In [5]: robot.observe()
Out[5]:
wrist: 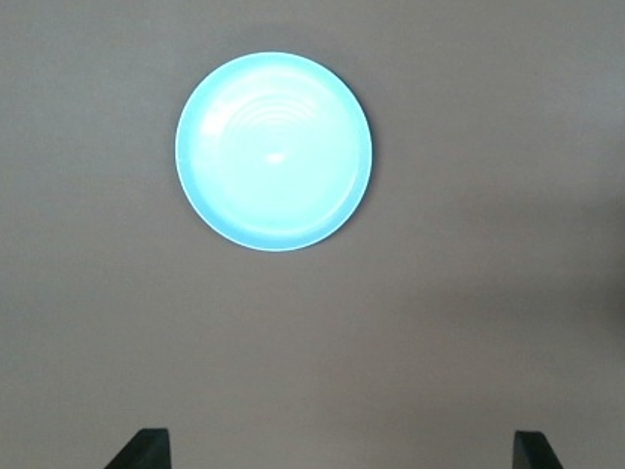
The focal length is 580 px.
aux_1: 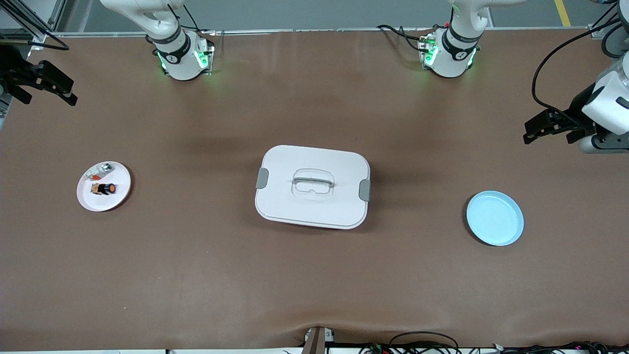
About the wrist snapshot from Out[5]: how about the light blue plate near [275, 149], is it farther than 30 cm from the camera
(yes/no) Yes.
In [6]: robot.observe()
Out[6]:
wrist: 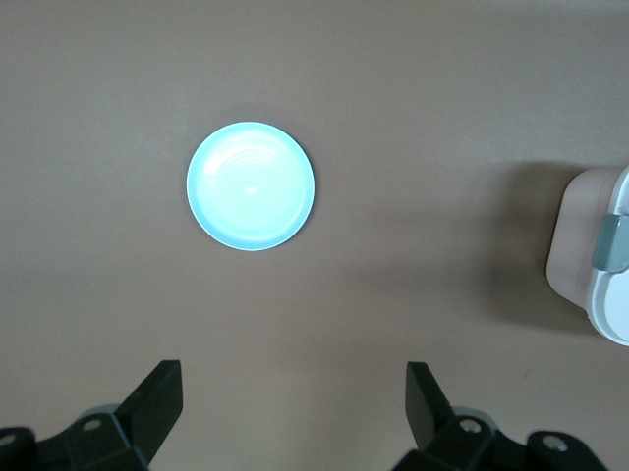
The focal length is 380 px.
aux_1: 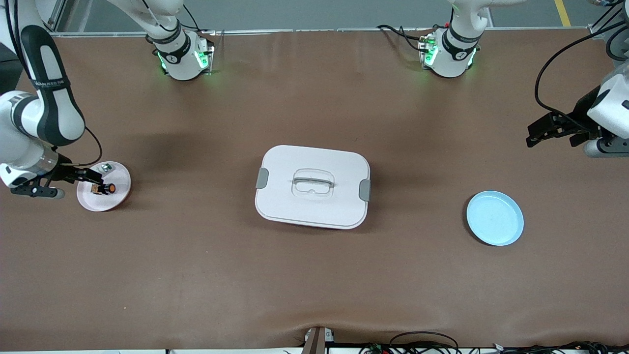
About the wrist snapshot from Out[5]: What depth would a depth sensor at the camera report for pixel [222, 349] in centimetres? 60.9 cm.
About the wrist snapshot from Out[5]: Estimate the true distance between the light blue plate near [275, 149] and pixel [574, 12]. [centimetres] 31.0 cm.
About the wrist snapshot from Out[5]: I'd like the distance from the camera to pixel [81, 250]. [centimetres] 61.3 cm.
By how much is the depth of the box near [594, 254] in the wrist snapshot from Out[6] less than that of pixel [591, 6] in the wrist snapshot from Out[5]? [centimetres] 8.2 cm.
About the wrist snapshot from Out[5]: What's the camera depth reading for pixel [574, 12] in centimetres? 52.1 cm.
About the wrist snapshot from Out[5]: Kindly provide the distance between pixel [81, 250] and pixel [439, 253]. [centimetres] 36.0 cm.
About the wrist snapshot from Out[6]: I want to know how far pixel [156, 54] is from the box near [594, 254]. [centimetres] 63.0 cm.
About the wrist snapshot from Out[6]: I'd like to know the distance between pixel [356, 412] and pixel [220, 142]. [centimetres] 47.9 cm.
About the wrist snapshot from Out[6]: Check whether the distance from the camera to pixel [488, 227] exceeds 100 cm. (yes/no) No.
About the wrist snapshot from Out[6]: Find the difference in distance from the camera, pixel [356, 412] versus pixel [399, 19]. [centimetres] 9.3 cm.
